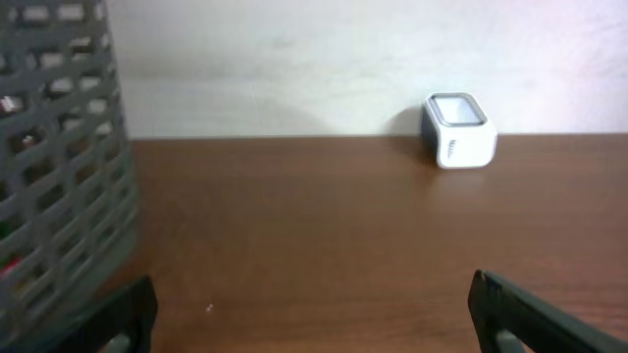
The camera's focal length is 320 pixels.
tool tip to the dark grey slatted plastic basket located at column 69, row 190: 236 millimetres
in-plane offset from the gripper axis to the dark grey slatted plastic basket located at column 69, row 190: 186 millimetres to the left and 42 millimetres down
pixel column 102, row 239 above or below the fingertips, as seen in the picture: above
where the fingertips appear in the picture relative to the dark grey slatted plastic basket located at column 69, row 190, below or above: below
